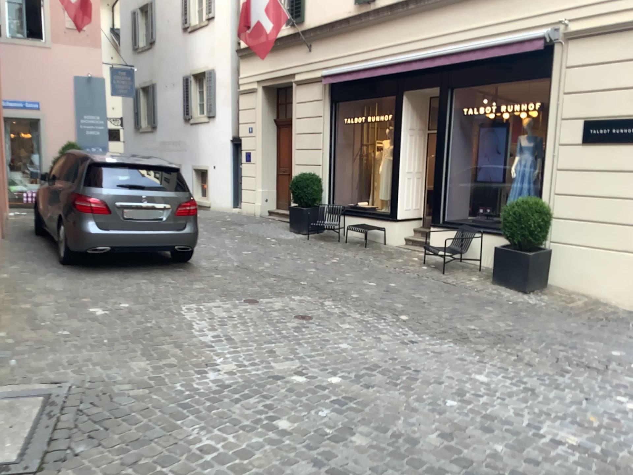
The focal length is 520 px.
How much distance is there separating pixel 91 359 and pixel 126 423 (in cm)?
105

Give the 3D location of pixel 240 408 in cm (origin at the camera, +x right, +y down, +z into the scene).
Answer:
(-41, 98, 302)

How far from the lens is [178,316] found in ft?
15.9

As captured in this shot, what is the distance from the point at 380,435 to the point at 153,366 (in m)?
1.65

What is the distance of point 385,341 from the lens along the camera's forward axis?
4.64 meters

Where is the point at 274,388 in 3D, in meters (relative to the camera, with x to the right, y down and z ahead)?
(-0.24, 0.97, 3.36)

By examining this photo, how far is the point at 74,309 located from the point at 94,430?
2.43 meters

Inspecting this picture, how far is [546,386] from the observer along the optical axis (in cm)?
389

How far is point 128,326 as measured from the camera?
14.6 feet

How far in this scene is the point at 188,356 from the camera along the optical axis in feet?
12.6

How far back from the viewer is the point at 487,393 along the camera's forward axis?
11.8 feet

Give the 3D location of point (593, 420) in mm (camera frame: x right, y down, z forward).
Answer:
(1791, 1160, 3318)

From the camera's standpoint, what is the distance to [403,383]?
3650mm

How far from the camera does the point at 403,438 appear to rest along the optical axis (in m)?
2.83

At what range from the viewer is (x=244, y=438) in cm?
267
